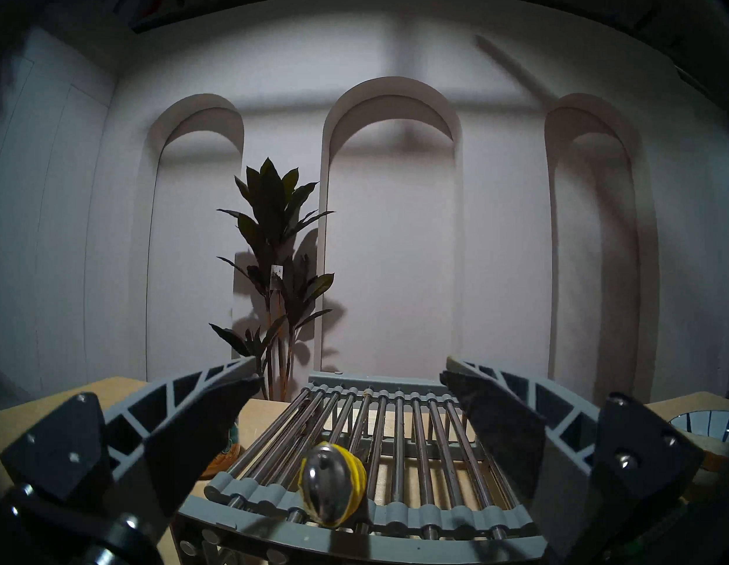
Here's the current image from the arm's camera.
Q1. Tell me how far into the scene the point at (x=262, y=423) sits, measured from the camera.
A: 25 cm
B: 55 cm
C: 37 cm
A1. C: 37 cm

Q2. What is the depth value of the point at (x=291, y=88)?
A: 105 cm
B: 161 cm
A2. B: 161 cm

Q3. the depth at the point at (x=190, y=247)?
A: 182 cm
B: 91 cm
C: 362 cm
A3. A: 182 cm

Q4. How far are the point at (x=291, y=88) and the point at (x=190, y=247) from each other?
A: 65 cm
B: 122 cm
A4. B: 122 cm

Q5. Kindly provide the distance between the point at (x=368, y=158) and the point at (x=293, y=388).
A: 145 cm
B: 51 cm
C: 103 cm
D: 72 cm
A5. A: 145 cm

